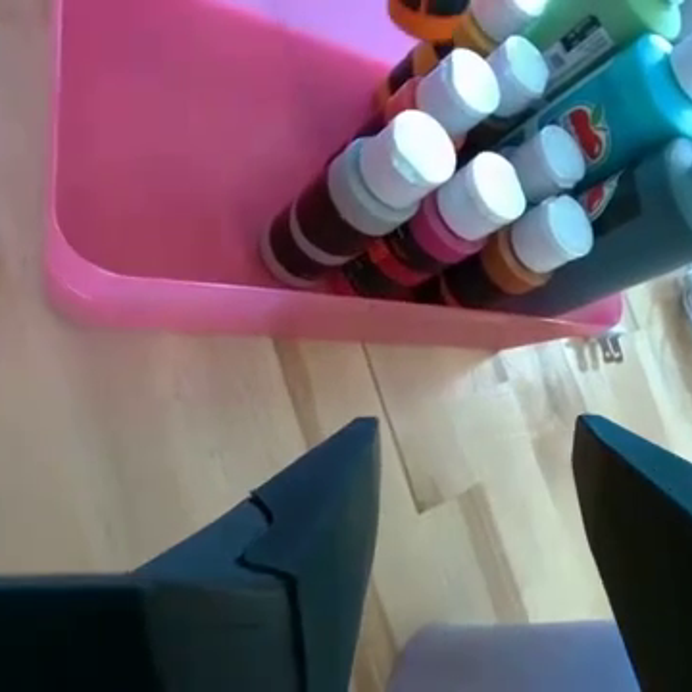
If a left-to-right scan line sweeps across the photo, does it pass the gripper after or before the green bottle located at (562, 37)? before
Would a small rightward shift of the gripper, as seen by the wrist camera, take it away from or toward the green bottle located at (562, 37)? toward
